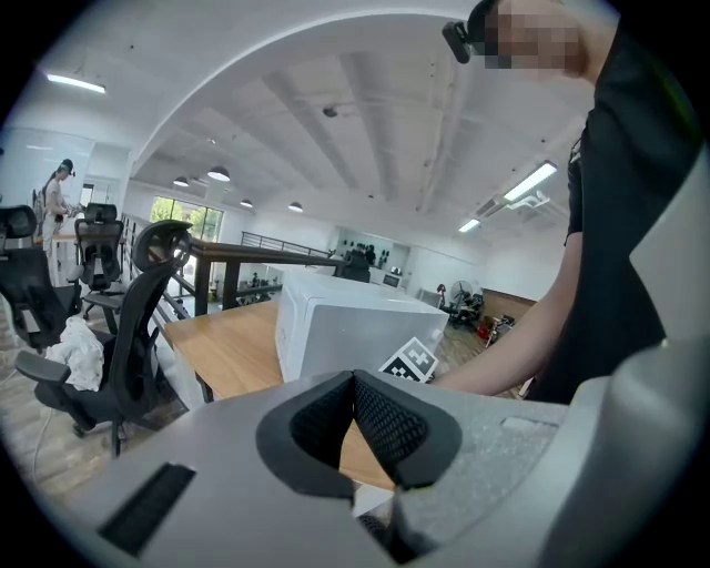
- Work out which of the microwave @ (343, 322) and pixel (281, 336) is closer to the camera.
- the microwave @ (343, 322)
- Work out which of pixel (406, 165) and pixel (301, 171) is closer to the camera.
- pixel (406, 165)
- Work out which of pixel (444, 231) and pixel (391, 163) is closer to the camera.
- pixel (391, 163)
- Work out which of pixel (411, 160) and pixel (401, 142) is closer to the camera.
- pixel (401, 142)
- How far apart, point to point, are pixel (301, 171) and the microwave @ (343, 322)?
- around 590 cm
